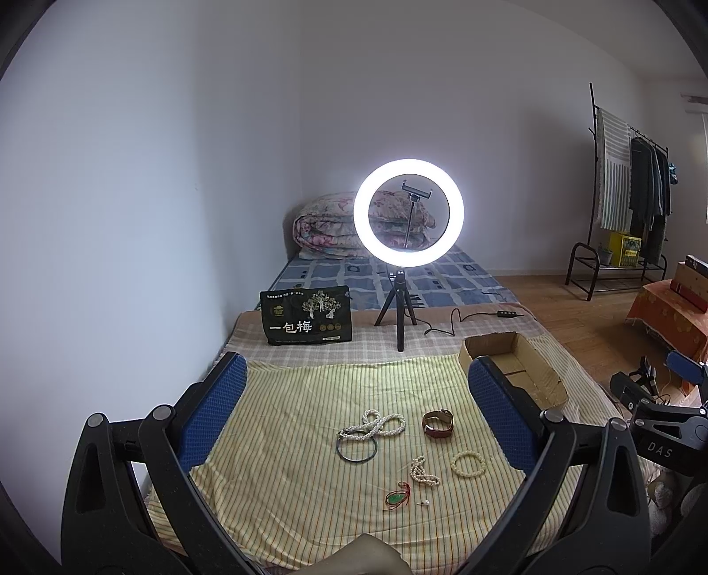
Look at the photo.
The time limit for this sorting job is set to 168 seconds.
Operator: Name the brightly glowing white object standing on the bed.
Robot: A ring light
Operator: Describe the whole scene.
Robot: A bed in a white-walled room holds a lit ring light on a tripod, a black printed bag, an open cardboard box and several pieces of jewelry on a striped cloth. Folded bedding sits at the far end of the bed, and a clothes rack with hanging garments stands on the wooden floor to the right. Parts of a gripper with blue pads are visible in the foreground.
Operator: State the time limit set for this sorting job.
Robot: 168 seconds
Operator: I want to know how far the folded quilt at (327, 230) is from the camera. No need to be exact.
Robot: About 1377mm from the camera.
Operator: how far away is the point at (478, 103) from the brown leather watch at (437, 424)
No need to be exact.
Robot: Best guess: 2031mm.
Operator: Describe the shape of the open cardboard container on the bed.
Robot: It is a shallow rectangular box with an open top.
